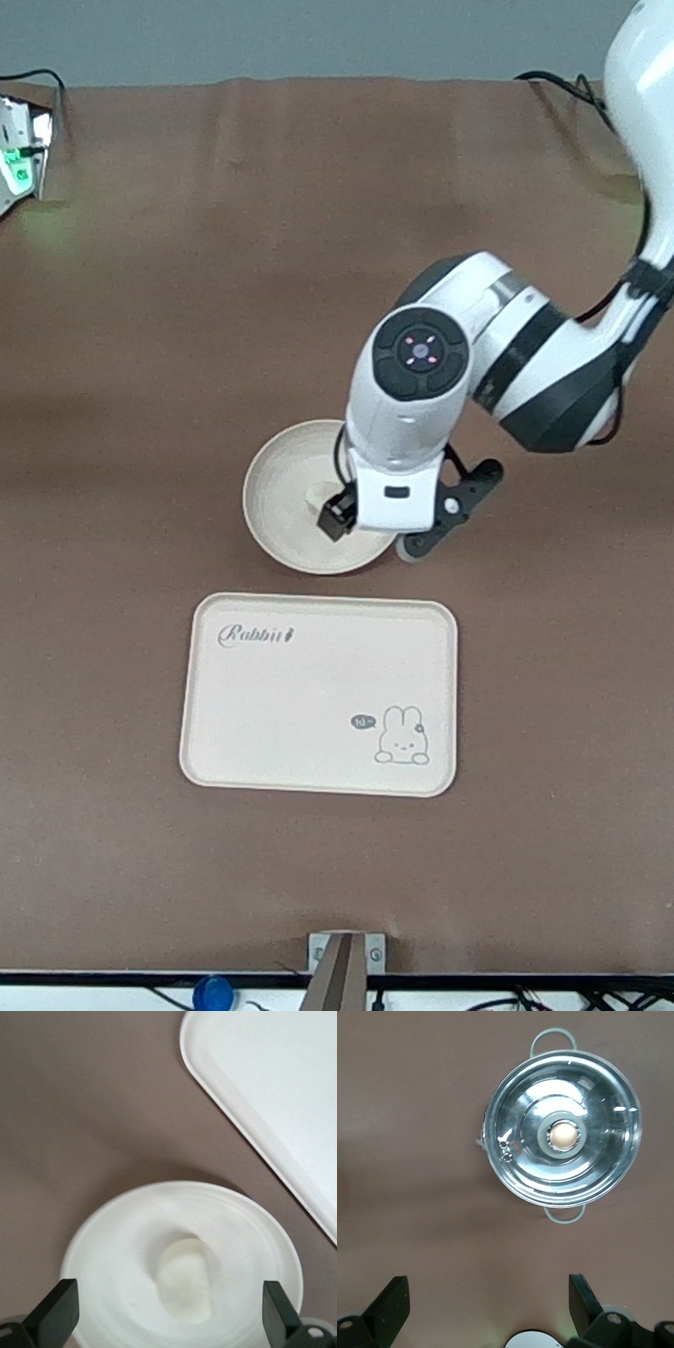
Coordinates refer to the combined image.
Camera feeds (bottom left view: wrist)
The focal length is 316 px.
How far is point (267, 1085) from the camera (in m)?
0.236
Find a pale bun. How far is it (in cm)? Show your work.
Location: (187, 1278)
Opposite edges: (177, 1241), (187, 1322)
Size in pixels = √((187 − 177)² + (1322 − 1241)²) = 82 px
Real size ≈ 6.3 cm
Distance from the camera = focal length × real size ÷ size in pixels = 316 × 6.3 ÷ 82 = 24.3 cm
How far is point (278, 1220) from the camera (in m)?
0.267
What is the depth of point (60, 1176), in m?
0.256
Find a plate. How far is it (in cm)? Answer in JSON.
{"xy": [110, 1254], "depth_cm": 25.8}
